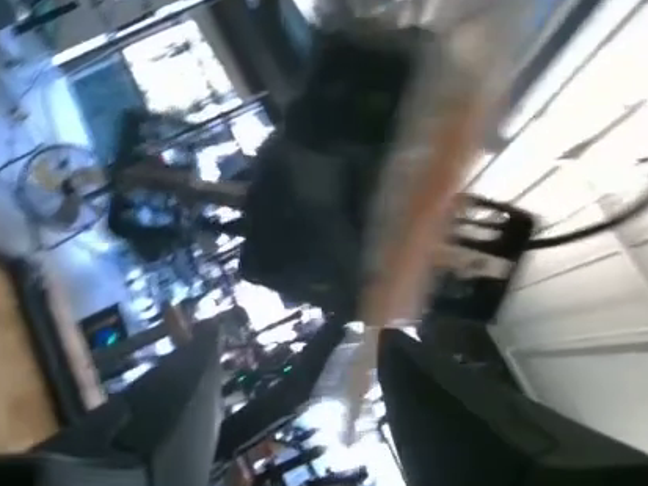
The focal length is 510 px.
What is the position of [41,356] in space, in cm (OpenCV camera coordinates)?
(-39.2, 15.8, 65.9)

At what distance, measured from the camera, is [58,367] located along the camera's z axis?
0.685 meters

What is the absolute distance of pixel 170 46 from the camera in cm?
482.1

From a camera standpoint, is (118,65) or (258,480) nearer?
(258,480)

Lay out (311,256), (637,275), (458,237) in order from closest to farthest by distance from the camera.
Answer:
(311,256) → (458,237) → (637,275)

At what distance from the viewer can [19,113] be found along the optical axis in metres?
3.778

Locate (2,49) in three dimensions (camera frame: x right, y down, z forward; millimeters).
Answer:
(-2728, -1654, 4028)

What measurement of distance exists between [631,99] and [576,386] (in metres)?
2.476

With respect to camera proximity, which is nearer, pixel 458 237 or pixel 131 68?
pixel 458 237

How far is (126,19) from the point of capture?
4.633 m

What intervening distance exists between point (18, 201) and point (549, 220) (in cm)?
355.3

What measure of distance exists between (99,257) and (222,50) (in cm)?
234.6

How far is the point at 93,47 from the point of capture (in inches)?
183.43

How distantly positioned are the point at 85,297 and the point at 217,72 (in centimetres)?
263.1

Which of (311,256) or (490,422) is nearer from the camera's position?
(490,422)

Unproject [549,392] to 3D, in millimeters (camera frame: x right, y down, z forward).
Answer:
(1952, 1310, 4646)

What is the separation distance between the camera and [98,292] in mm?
3695

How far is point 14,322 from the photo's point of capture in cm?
63.9

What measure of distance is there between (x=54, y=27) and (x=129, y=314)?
123.97 inches

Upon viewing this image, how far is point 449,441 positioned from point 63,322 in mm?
835

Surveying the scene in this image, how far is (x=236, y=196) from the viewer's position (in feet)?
0.654

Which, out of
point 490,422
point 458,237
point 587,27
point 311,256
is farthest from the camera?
point 587,27

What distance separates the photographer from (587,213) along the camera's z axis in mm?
3302
